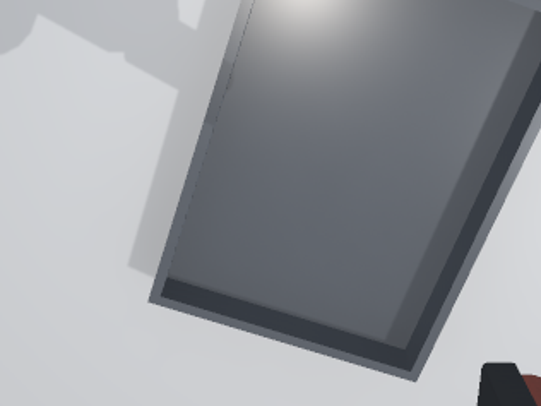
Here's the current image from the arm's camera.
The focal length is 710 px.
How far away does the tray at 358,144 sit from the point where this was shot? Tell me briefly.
Measured from the camera, the tray at 358,144 is 246 millimeters away.
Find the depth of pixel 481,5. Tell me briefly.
The depth of pixel 481,5 is 227 millimeters.
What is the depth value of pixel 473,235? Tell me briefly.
Pixel 473,235 has a depth from the camera of 244 millimeters.
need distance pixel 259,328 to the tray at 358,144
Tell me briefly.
Straight-line distance, pixel 259,328 to the tray at 358,144: 75 millimeters.
